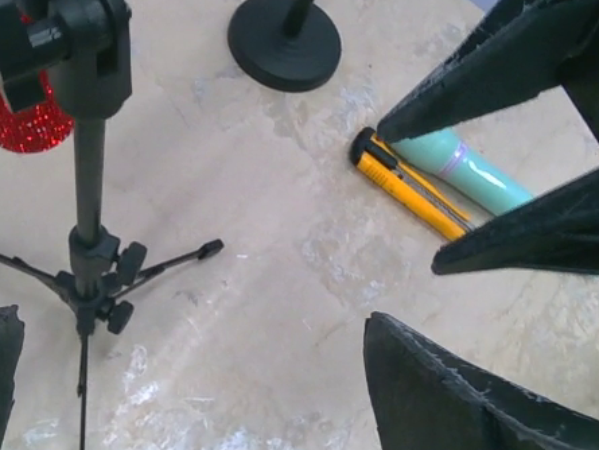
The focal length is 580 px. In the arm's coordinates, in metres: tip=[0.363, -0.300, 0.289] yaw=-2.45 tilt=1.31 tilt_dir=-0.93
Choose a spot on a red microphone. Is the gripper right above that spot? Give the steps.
Red microphone: at (27, 131)
Going straight down, the gripper lands at: (133, 440)
Gap right in the picture ≈ -0.063 m
Gap up in the picture ≈ 0.099 m
Picture right, in the arm's axes = (cos(yaw), sin(yaw)) = (cos(-2.45), sin(-2.45)) = (-0.770, -0.638)
Picture up, in the arm's axes = (-sin(yaw), cos(yaw)) = (0.638, -0.770)
Move = gap right * picture right + gap up * picture up = -0.063 * (-0.770, -0.638) + 0.099 * (0.638, -0.770) = (0.112, -0.036) m
Target = tip + move = (0.363, -0.300) + (0.112, -0.036) = (0.475, -0.336) m
Length of the move = sqrt(0.112^2 + (-0.036)^2) = 0.118 m
Lined up (within 0.02 m)? 0.118 >= 0.02, so no
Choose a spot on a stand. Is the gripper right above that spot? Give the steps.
Stand: at (284, 41)
Going straight down, the gripper lands at: (133, 440)
Gap right in the picture ≈ 0.112 m
Gap up in the picture ≈ 0.347 m
Picture right, in the arm's axes = (cos(yaw), sin(yaw)) = (cos(-2.45), sin(-2.45)) = (-0.770, -0.638)
Picture up, in the arm's axes = (-sin(yaw), cos(yaw)) = (0.638, -0.770)
Move = gap right * picture right + gap up * picture up = 0.112 * (-0.770, -0.638) + 0.347 * (0.638, -0.770) = (0.135, -0.339) m
Target = tip + move = (0.363, -0.300) + (0.135, -0.339) = (0.498, -0.639) m
Length of the move = sqrt(0.135^2 + (-0.339)^2) = 0.365 m
Lined up (within 0.02 m)? 0.365 >= 0.02, so no
